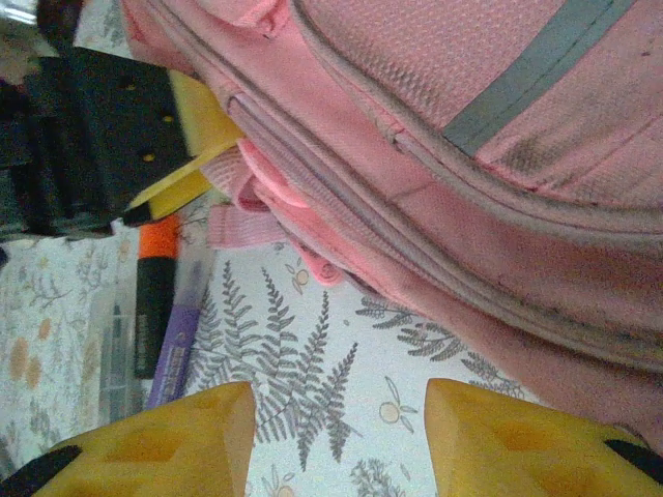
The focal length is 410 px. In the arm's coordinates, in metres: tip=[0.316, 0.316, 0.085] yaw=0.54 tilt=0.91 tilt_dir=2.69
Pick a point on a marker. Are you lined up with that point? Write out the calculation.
Marker: at (155, 300)
Where the gripper would land if lowered straight down: (447, 387)
Gap right in the image: about -0.172 m
Gap up in the image: about 0.047 m
Image right, in the arm's axes = (cos(yaw), sin(yaw)) = (cos(0.54), sin(0.54)) = (0.858, 0.514)
Image up, in the arm's axes = (-sin(yaw), cos(yaw)) = (-0.514, 0.858)
Move = gap right * image right + gap up * image up = -0.172 * (0.858, 0.514) + 0.047 * (-0.514, 0.858) = (-0.172, -0.048) m
Goal = tip + move = (0.316, 0.316) + (-0.172, -0.048) = (0.144, 0.268) m
Length of the move = sqrt((-0.172)^2 + (-0.048)^2) = 0.179 m
Lined up (within 0.02 m)? 0.179 >= 0.02, so no
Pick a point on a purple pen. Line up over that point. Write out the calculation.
Purple pen: at (171, 357)
Where the gripper would land if lowered straight down: (447, 387)
Gap right in the image: about -0.155 m
Gap up in the image: about 0.014 m
Image right, in the arm's axes = (cos(yaw), sin(yaw)) = (cos(0.54), sin(0.54)) = (0.858, 0.514)
Image up, in the arm's axes = (-sin(yaw), cos(yaw)) = (-0.514, 0.858)
Move = gap right * image right + gap up * image up = -0.155 * (0.858, 0.514) + 0.014 * (-0.514, 0.858) = (-0.140, -0.068) m
Goal = tip + move = (0.316, 0.316) + (-0.140, -0.068) = (0.176, 0.248) m
Length of the move = sqrt((-0.140)^2 + (-0.068)^2) = 0.156 m
Already lined up (within 0.02 m)? 0.156 >= 0.02, so no
